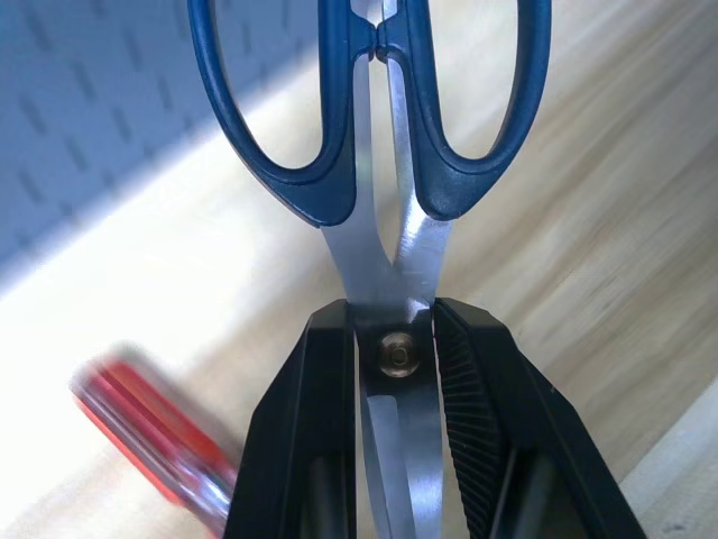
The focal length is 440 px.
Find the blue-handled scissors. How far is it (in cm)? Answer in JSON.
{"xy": [389, 294], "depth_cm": 9.2}
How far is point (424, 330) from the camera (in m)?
0.094
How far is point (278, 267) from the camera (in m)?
0.211
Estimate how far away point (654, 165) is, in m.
0.199
